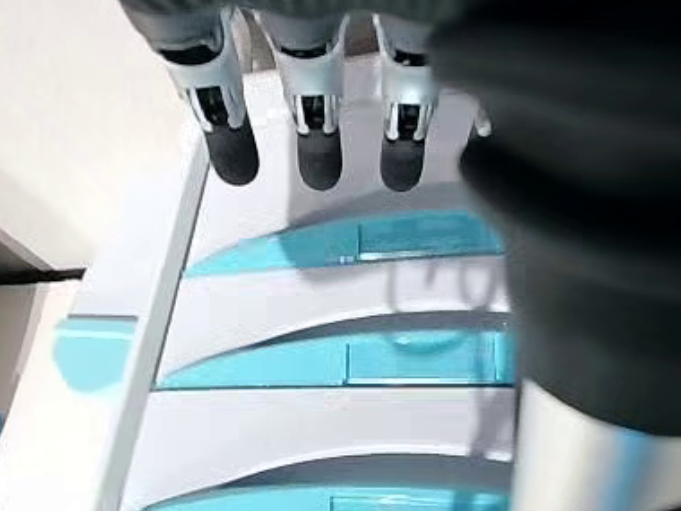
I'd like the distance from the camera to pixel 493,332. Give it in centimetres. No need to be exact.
36 centimetres.
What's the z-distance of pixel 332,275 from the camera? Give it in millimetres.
438 millimetres.
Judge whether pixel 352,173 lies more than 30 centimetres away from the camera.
Yes.
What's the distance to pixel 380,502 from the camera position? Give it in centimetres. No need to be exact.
32 centimetres.
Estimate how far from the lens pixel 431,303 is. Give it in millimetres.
391 millimetres.
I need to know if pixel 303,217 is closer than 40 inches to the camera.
Yes.
